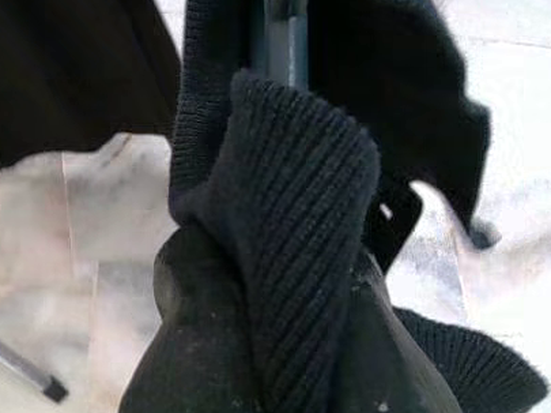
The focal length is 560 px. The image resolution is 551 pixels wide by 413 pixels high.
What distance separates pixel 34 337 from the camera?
819mm

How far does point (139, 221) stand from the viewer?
893 mm

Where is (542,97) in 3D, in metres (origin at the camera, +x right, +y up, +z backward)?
(0.431, 0.176, -0.944)

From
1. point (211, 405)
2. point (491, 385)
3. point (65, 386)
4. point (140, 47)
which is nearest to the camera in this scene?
point (211, 405)

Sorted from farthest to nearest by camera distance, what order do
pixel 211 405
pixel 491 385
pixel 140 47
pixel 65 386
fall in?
1. pixel 65 386
2. pixel 140 47
3. pixel 491 385
4. pixel 211 405

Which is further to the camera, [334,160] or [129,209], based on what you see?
[129,209]

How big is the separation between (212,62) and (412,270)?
0.75m

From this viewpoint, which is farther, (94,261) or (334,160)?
(94,261)

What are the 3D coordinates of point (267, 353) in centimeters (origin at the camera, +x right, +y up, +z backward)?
(-0.1, -1.5, -5.7)

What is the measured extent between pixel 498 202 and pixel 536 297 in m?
0.15

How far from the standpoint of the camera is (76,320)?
2.710ft

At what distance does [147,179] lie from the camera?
0.93 metres

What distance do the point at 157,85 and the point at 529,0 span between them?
0.77 m

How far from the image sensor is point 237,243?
6.8cm

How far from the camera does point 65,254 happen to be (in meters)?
0.88

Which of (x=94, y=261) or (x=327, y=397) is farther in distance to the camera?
(x=94, y=261)

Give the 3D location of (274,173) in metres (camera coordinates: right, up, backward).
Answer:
(0.000, 0.004, -0.062)

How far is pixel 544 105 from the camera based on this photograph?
937 millimetres

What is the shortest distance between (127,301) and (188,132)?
761mm

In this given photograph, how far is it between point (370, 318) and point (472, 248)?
2.705 feet

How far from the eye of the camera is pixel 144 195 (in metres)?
0.91

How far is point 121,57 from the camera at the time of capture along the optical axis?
20.64 inches

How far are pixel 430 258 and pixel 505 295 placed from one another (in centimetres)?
11.2
